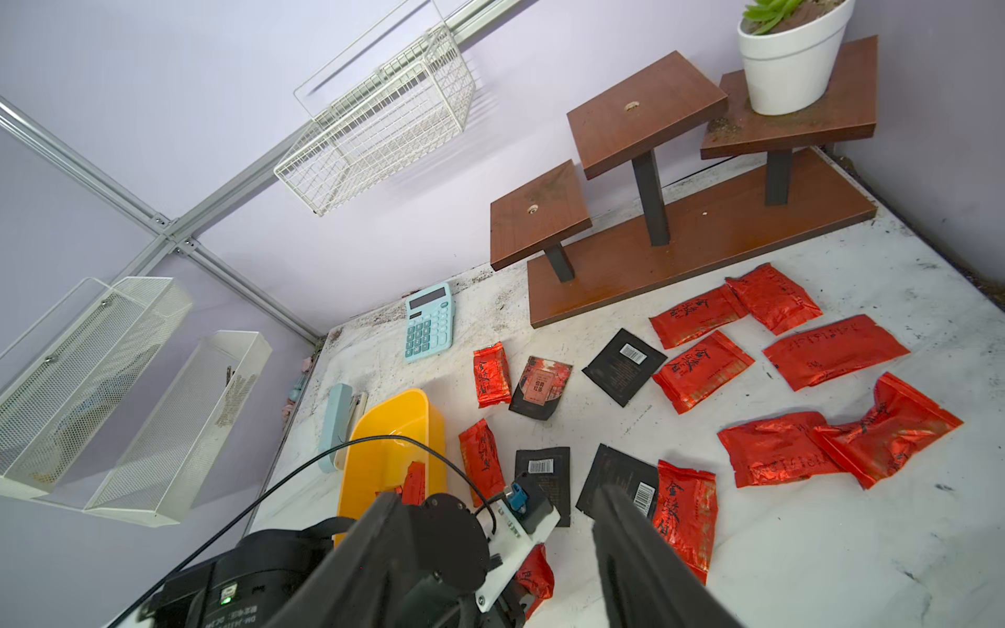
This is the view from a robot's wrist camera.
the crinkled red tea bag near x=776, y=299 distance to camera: 423mm.
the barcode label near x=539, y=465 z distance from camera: 471mm.
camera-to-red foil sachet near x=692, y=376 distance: 428mm.
